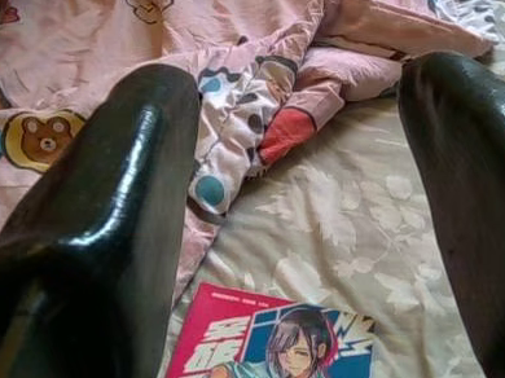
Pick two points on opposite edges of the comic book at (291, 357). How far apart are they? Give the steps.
True size ≈ 14.7 cm
Opposite edges: (178, 344), (369, 366)
Size in the image = √((369 − 178)² + (366 − 344)²) = 192 px
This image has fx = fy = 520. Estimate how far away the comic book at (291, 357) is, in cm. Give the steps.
Distance from the camera = focal length × true size ÷ size in the image = 520 × 14.7 ÷ 192 = 39.8 cm
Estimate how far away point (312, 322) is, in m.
0.414
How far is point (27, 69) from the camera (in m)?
0.583
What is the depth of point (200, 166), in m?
0.491
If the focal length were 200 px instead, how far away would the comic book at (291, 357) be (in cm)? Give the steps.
Distance from the camera = focal length × true size ÷ size in the image = 200 × 14.7 ÷ 192 = 15.3 cm
